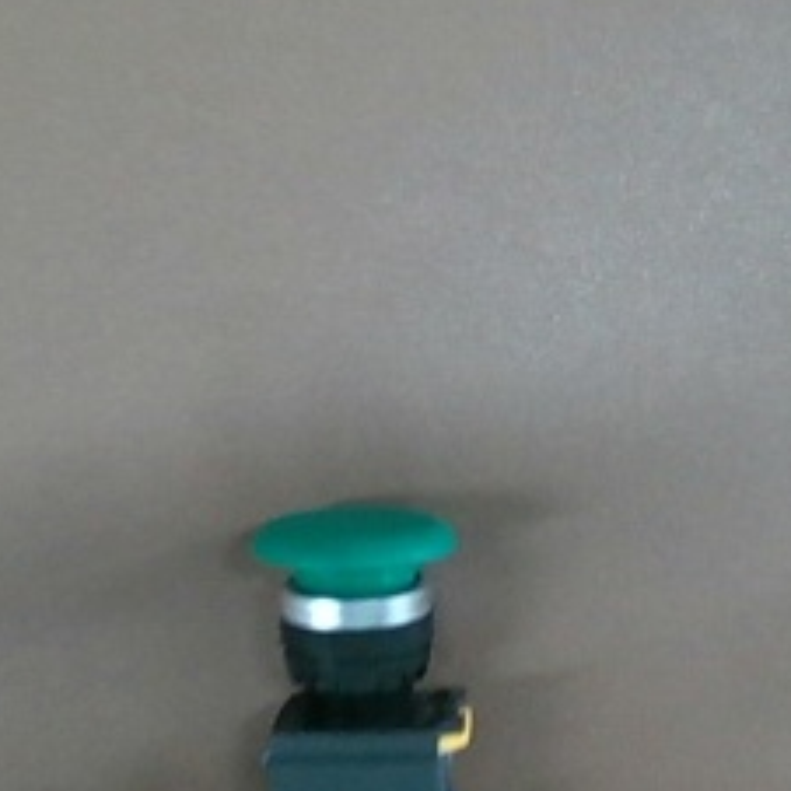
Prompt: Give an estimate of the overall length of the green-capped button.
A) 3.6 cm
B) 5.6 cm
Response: A)

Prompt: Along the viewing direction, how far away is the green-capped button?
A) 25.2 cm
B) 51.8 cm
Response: A)

